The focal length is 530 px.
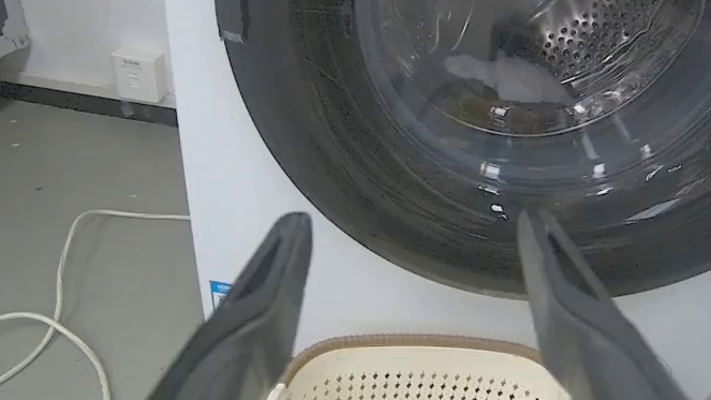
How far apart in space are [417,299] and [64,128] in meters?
0.950

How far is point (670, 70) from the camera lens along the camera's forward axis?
40.2 cm

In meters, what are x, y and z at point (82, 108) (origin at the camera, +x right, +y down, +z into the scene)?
(-0.607, -0.203, 1.238)

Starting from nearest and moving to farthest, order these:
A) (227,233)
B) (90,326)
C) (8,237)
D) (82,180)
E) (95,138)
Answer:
(227,233) < (90,326) < (8,237) < (82,180) < (95,138)

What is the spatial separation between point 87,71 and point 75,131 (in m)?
0.133

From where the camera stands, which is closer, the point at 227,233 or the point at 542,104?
the point at 542,104

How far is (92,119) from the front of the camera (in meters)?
1.219

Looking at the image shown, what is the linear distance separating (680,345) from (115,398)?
2.140 feet

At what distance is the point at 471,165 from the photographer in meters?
0.474

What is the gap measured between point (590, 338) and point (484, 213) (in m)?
0.390

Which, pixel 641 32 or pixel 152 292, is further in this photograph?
pixel 152 292

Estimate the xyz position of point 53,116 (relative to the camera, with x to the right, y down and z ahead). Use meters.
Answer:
(-0.658, -0.183, 1.217)

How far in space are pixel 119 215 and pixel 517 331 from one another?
0.698 metres

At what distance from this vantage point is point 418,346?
0.550 meters

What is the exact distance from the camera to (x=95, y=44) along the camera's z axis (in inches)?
44.92

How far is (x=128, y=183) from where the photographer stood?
1.023m

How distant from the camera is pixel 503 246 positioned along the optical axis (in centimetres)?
45.1

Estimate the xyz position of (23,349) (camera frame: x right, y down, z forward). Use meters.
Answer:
(-0.420, 0.190, 0.710)

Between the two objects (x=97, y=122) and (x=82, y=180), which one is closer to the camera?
(x=82, y=180)

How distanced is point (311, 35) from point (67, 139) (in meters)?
0.924

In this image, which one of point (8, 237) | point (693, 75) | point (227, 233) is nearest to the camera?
point (693, 75)

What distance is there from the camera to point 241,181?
0.527 meters

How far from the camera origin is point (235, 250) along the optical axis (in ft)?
1.902
